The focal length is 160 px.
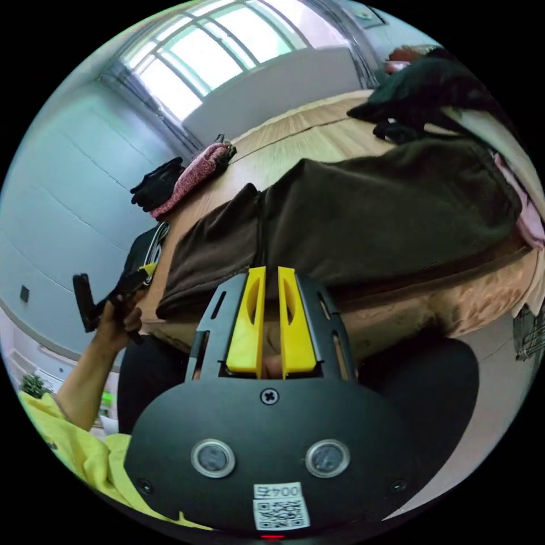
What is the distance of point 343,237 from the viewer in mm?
226

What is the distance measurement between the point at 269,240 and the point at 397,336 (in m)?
0.27

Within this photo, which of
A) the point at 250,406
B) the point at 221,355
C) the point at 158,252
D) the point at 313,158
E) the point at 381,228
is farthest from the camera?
the point at 158,252

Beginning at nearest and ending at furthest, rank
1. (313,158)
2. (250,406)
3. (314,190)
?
(250,406), (314,190), (313,158)

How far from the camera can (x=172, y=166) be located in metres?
0.81

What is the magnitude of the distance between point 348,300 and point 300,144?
2.065 ft

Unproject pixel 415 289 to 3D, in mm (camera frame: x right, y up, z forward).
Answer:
(191, -15, 164)

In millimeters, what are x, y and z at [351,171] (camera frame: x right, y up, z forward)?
(159, 218, 261)

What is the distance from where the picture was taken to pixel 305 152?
445 mm

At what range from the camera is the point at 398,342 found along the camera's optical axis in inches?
7.53

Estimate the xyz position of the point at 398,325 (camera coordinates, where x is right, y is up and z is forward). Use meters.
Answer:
(0.177, -0.068, 0.179)

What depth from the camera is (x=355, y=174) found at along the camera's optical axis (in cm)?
25.3

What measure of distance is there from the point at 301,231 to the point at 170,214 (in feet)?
3.34

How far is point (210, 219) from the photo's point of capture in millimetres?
398

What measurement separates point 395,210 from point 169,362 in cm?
67.1

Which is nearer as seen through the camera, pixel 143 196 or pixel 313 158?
pixel 313 158

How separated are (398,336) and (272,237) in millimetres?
276

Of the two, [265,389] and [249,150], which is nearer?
[265,389]

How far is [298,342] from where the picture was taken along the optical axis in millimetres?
70

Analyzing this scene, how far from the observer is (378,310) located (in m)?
0.19

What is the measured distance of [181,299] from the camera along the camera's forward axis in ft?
1.09

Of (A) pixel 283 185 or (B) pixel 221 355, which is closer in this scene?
(B) pixel 221 355

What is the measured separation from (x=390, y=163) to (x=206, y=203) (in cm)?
67.8
